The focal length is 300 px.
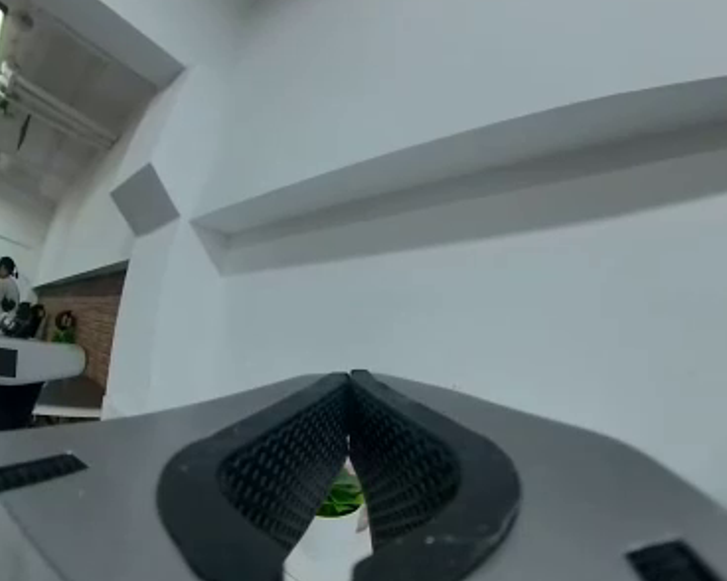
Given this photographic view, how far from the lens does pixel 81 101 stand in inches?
74.93

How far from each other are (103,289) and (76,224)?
4.342ft

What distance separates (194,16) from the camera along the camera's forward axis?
0.862 meters

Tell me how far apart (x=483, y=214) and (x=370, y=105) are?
0.348 m

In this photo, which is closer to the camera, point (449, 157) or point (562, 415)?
point (562, 415)

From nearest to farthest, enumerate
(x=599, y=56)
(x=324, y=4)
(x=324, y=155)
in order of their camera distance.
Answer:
(x=599, y=56) < (x=324, y=155) < (x=324, y=4)

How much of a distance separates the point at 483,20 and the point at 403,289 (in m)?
0.648

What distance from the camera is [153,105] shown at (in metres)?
0.961

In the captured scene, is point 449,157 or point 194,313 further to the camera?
point 194,313

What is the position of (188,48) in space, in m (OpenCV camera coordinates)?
(-0.747, -0.986, 0.873)

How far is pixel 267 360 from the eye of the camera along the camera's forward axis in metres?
0.798

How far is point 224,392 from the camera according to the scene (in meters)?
0.855

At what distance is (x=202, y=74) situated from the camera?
871mm

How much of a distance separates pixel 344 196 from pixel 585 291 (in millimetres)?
561

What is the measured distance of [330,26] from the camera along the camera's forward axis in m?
0.740

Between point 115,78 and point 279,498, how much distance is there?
10.872 feet

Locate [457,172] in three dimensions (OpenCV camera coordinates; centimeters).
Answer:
(20.9, -25.0, 60.2)

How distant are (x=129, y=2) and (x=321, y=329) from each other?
139.1cm

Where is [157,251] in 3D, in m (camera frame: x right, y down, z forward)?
(-0.693, -0.104, 0.875)

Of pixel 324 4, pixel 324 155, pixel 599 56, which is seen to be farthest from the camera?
pixel 324 4

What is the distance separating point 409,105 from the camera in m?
0.533

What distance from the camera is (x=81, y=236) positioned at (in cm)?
186.6

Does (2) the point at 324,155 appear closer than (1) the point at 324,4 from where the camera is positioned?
Yes
